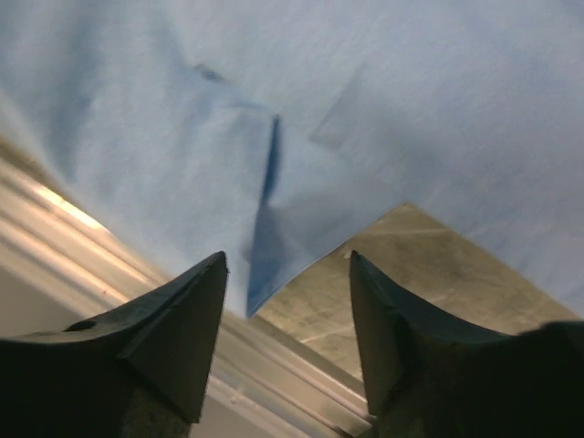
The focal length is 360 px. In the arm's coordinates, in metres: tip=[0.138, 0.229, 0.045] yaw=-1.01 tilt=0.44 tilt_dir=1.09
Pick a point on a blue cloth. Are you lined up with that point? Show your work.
Blue cloth: pixel (129, 134)
Spot straight below the gripper: (307, 218)
Gap right in the picture ≈ -0.088 m
Gap up in the picture ≈ 0.040 m
Picture right, in the arm's axes = (cos(yaw), sin(yaw)) = (cos(-1.01), sin(-1.01)) = (0.532, -0.847)
Picture up, in the arm's axes = (-sin(yaw), cos(yaw)) = (0.847, 0.532)
Move = gap right * picture right + gap up * picture up = -0.088 * (0.532, -0.847) + 0.040 * (0.847, 0.532) = (-0.013, 0.096) m
Goal = tip + move = (0.138, 0.229) + (-0.013, 0.096) = (0.125, 0.325) m
Distance to move = sqrt((-0.013)^2 + 0.096^2) = 0.097 m
Lined up (within 0.02 m)? 0.097 >= 0.02, so no
